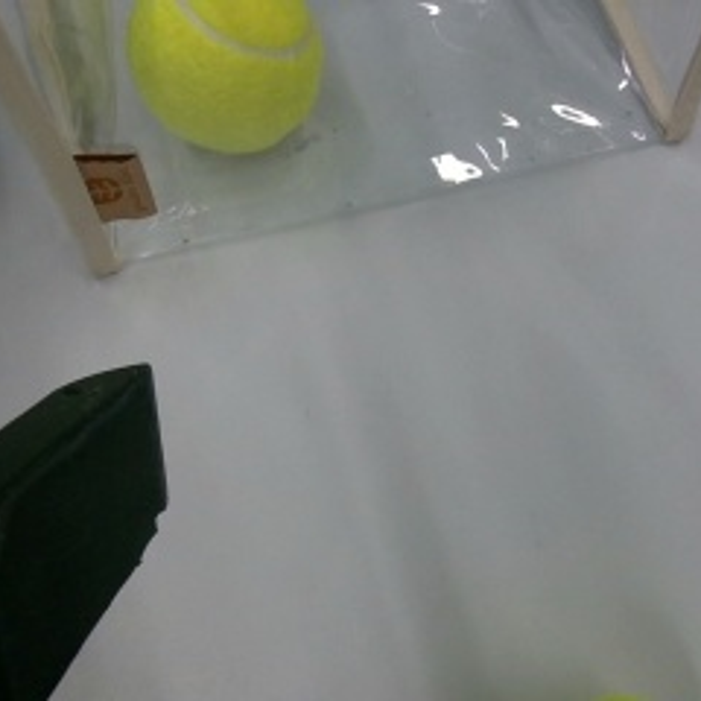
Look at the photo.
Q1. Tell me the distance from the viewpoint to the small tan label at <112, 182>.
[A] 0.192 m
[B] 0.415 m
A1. A

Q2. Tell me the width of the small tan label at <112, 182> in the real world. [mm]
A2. 18 mm

